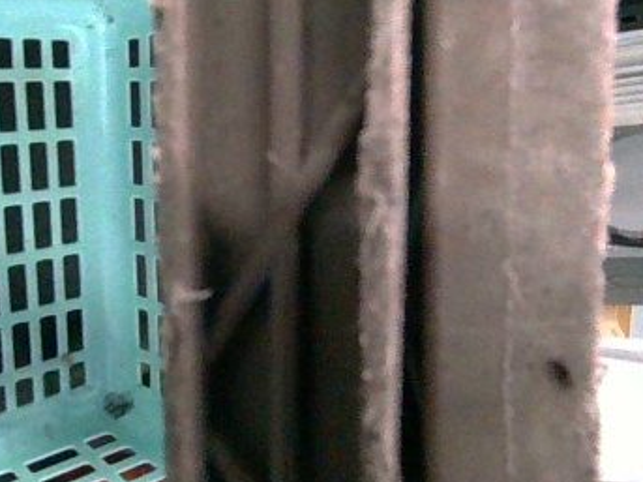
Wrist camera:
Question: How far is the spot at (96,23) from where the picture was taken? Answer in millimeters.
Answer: About 328 mm from the camera.

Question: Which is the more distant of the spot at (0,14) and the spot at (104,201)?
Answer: The spot at (104,201) is more distant.

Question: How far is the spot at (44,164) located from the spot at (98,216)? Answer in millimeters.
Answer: About 37 mm, straight-line.

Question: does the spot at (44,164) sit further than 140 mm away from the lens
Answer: yes

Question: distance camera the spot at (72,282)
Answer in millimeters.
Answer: It's 340 mm away.

